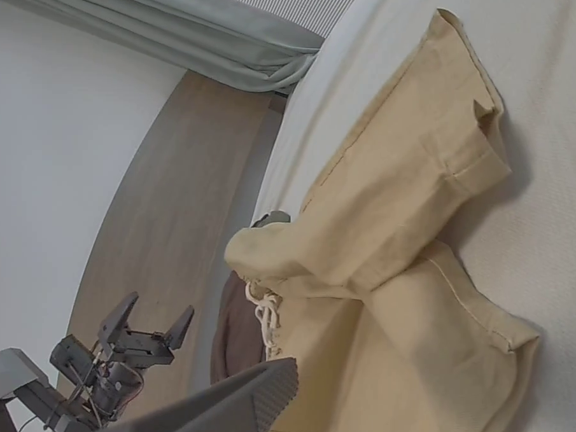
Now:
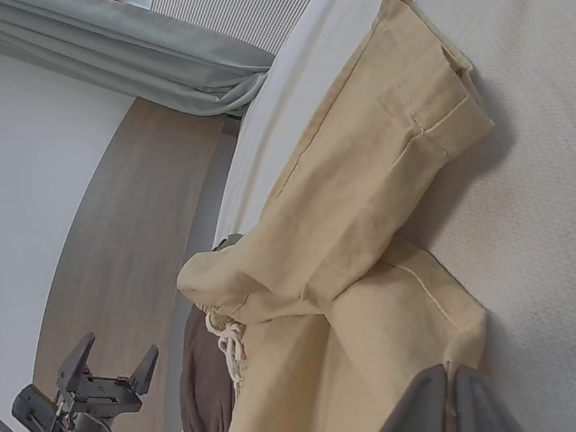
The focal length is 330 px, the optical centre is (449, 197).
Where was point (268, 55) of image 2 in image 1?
[318, 38]
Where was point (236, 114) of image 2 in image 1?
[283, 92]
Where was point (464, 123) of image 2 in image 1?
[488, 170]
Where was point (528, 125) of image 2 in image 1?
[542, 172]
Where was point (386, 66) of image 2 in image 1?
[431, 84]
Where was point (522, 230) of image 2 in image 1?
[526, 258]
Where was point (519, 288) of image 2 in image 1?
[517, 303]
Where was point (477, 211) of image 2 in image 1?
[494, 236]
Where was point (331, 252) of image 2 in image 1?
[375, 256]
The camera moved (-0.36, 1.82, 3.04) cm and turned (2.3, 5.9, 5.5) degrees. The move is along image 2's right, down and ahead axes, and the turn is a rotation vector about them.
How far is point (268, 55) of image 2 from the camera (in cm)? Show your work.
Match in image 1: (318, 38)
Lens distortion: too large to triangulate
Depth by eye ≈ 113.0 cm
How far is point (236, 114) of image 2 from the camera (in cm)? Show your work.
Match in image 1: (283, 92)
Lens distortion: too large to triangulate
Depth by eye ≈ 118.4 cm
